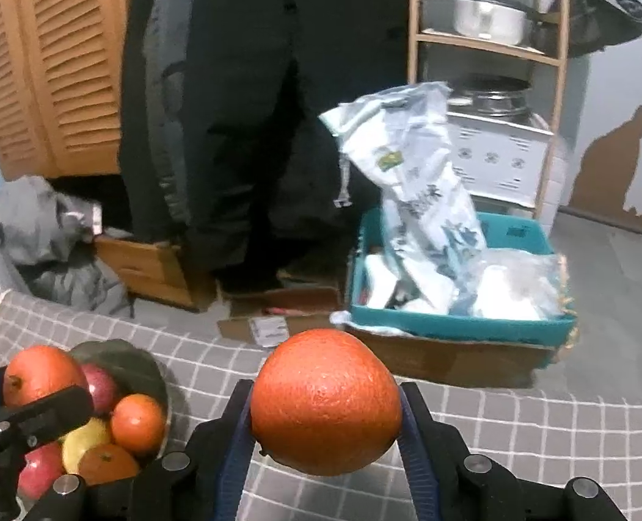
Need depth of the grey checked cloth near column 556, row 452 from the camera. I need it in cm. 30.6cm
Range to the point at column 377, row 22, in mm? 609mm
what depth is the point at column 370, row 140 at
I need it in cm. 49.6cm
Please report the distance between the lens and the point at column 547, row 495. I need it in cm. 5.8cm
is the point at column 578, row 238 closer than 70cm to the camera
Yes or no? no
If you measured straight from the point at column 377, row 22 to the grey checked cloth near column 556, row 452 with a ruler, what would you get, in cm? 73.6cm
